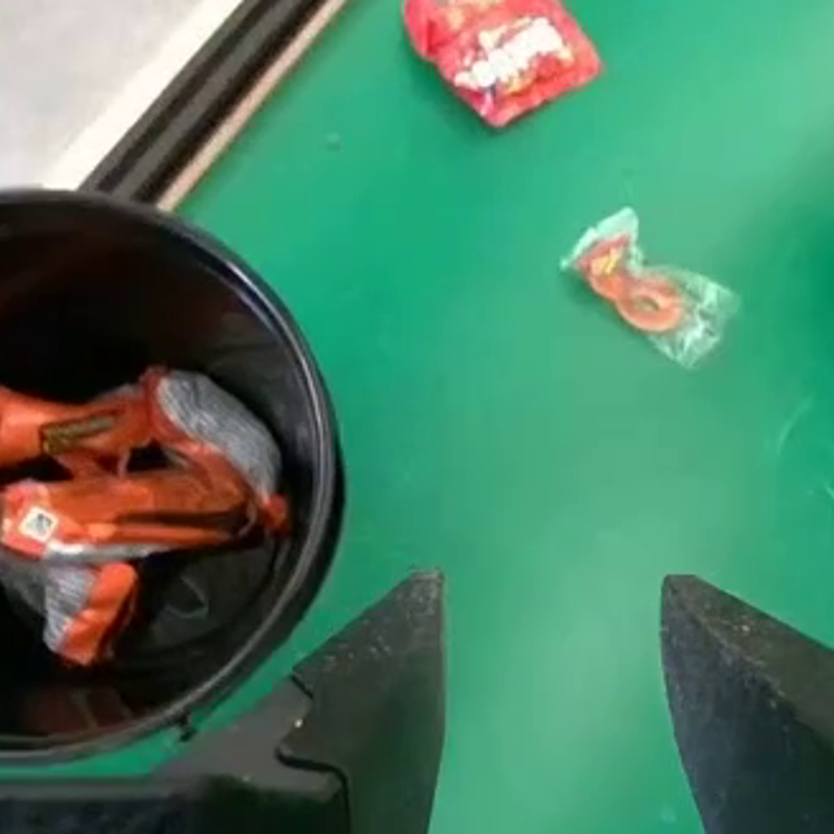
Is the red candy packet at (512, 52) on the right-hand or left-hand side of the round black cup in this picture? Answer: right
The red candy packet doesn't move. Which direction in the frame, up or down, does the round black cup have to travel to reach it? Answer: up
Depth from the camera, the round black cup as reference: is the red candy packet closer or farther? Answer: farther
